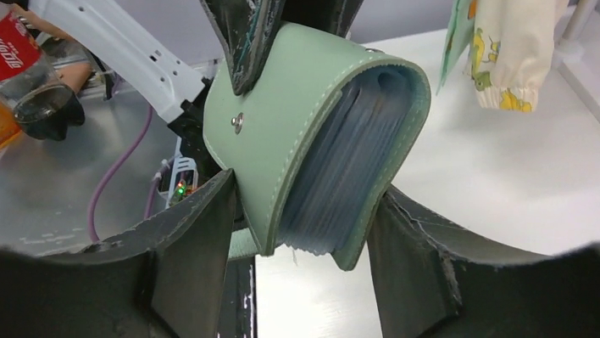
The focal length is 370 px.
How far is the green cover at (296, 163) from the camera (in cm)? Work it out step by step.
Real size ≈ 7.0 cm
Edge pixels: (265, 254), (341, 38)
Apparent size = √((341 − 265)² + (254 − 38)²) = 229 px
Depth = focal length × real size ÷ apparent size = 370 × 7.0 ÷ 229 = 11.3 cm
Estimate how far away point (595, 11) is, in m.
0.72
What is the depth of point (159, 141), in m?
0.64
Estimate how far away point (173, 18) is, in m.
0.72
